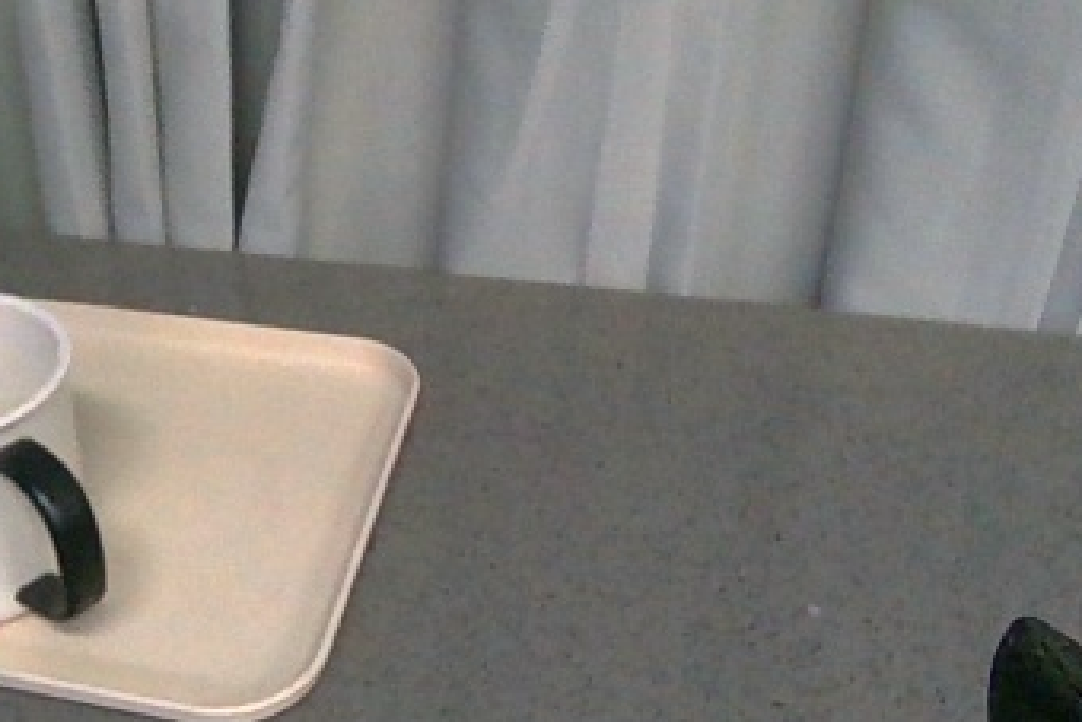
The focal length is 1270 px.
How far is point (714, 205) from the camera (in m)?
0.612
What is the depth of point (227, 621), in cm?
44.2
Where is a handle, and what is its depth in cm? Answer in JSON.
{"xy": [62, 593], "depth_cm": 42.2}
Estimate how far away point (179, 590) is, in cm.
45.5
